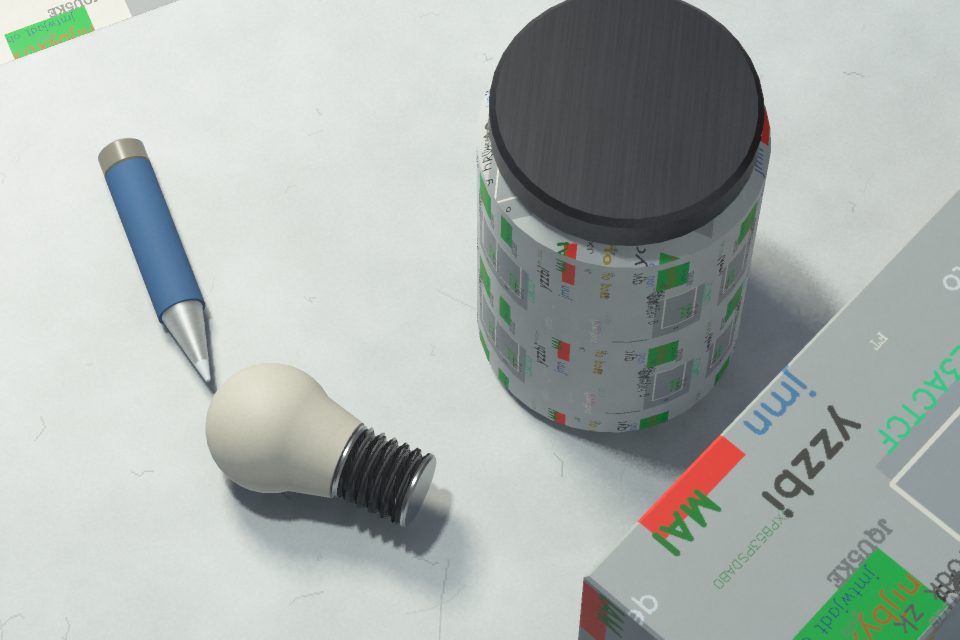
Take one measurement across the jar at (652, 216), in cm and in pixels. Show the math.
Physical size: about 8.5 cm
Edge pixels: (477, 216), (758, 216)
Size in the image = 758 - 477 = 281 px
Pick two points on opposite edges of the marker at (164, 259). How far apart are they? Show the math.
Physical size: about 1.6 cm
Edge pixels: (139, 269), (184, 252)
Size in the image = sqrt((184 - 139)^2 + (269 - 252)^2) = 48 px
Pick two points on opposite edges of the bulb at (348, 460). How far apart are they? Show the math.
Physical size: about 7.4 cm
Edge pixels: (211, 402), (426, 494)
Size in the image = sqrt((426 - 211)^2 + (494 - 402)^2) = 234 px
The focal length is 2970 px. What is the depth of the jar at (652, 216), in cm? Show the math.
Distance from the camera = focal length * physical size / size in the image = 2970 * 8.5 / 281 = 89.8 cm
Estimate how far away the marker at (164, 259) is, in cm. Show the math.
Distance from the camera = focal length * physical size / size in the image = 2970 * 1.6 / 48 = 99.0 cm
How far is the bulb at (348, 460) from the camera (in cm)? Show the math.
Distance from the camera = focal length * physical size / size in the image = 2970 * 7.4 / 234 = 93.9 cm
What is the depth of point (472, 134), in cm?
102.8
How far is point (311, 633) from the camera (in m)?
0.948
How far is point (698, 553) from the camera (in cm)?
62.4
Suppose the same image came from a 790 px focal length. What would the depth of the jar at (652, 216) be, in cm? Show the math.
Distance from the camera = focal length * physical size / size in the image = 790 * 8.5 / 281 = 23.9 cm
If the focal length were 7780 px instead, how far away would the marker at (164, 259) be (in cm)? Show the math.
Distance from the camera = focal length * physical size / size in the image = 7780 * 1.6 / 48 = 259.3 cm
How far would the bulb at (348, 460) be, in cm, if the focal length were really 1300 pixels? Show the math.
Distance from the camera = focal length * physical size / size in the image = 1300 * 7.4 / 234 = 41.1 cm
